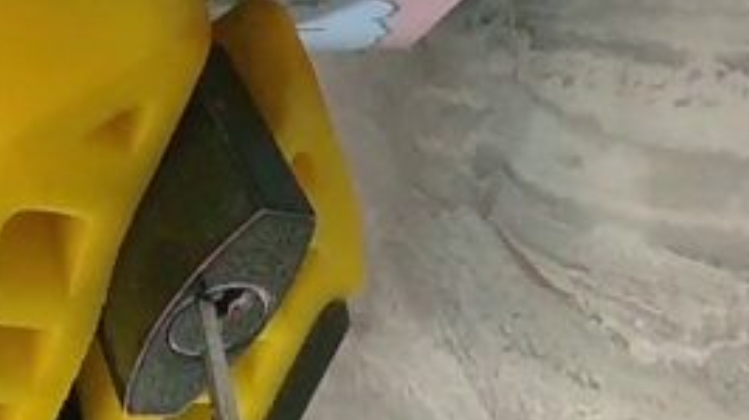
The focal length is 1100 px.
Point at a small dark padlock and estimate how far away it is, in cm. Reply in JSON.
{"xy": [209, 241], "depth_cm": 10.8}
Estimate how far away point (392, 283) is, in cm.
24.6
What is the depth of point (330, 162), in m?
0.126
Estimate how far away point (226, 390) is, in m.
0.108
